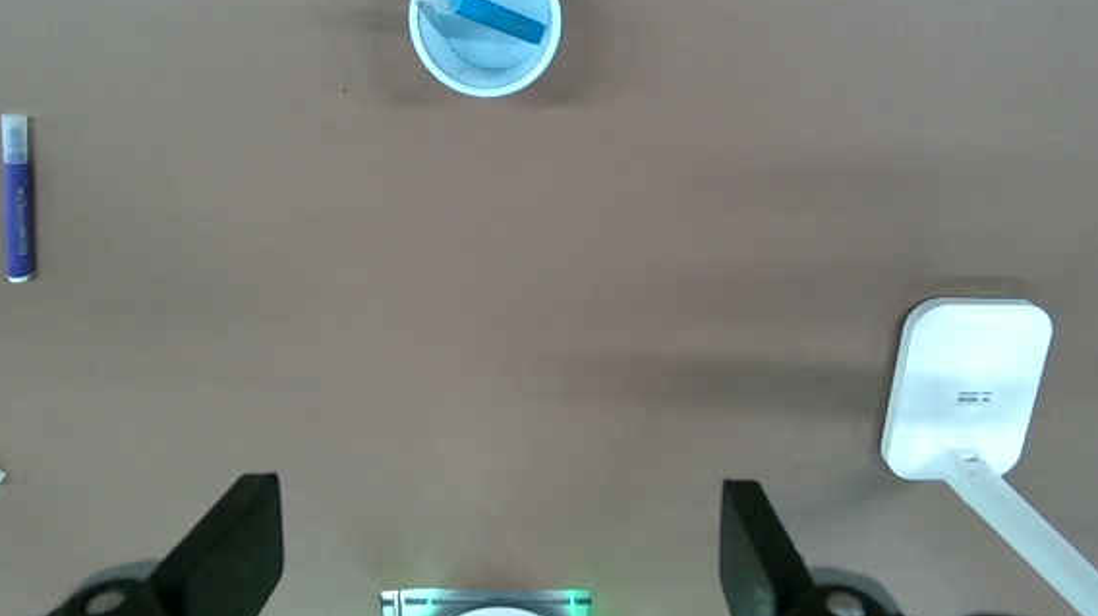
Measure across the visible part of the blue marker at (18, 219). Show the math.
Physical size ≈ 13.0 cm
Opposite edges: (15, 114), (21, 280)
Size in pixels = √((21 - 15)² + (280 - 114)²) = 166 px
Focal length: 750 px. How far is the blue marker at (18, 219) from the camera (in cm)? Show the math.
Depth = focal length × physical size / size in pixels = 750 × 13.0 / 166 = 58.7 cm
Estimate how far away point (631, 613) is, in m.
0.71
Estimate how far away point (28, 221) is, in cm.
56.7
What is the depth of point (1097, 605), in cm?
47.2
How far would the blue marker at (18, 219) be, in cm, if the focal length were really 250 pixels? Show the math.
Depth = focal length × physical size / size in pixels = 250 × 13.0 / 166 = 19.6 cm
